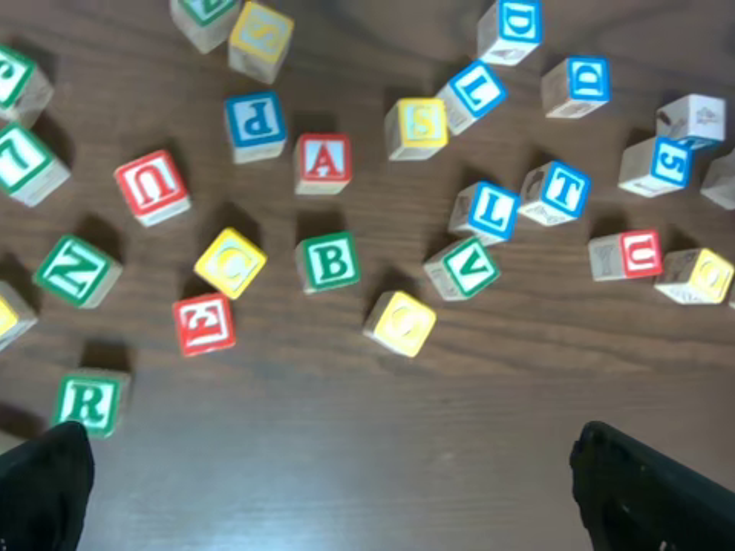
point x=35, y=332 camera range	26.9 cm
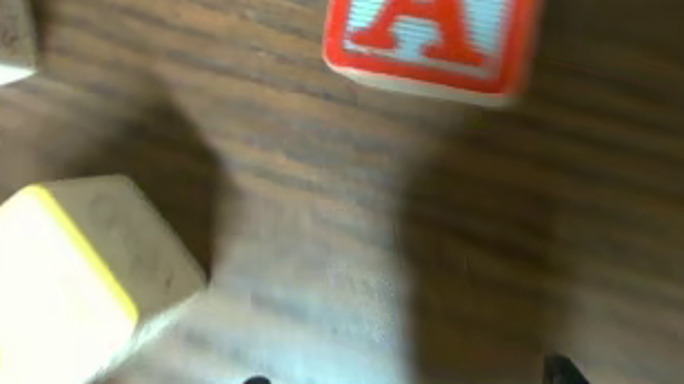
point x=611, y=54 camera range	12.7 cm
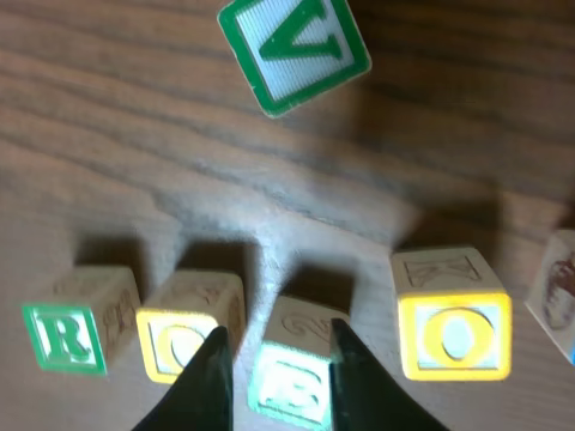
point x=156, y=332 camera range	13.0 cm
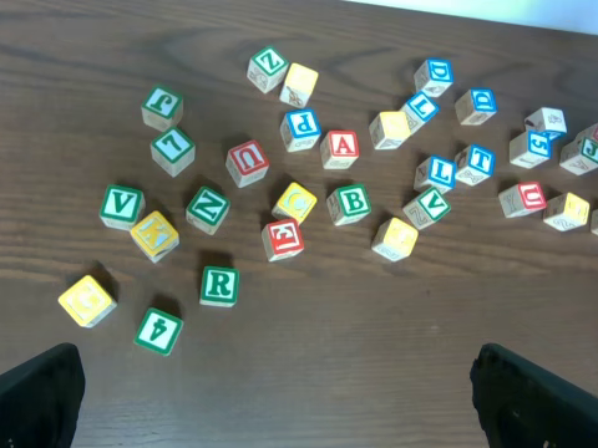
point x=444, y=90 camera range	49.1 cm
